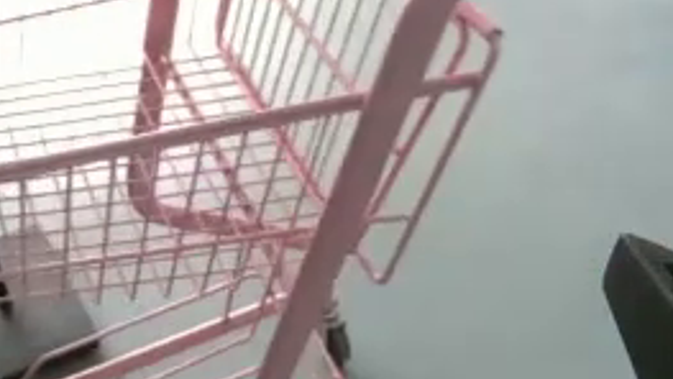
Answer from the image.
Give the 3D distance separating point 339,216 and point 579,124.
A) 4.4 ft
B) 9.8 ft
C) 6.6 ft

A

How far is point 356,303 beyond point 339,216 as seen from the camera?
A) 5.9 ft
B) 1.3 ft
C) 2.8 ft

C

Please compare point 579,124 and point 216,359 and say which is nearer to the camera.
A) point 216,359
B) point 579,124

A

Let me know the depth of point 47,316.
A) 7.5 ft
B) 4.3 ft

B

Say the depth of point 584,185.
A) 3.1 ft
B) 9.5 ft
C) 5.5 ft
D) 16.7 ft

C

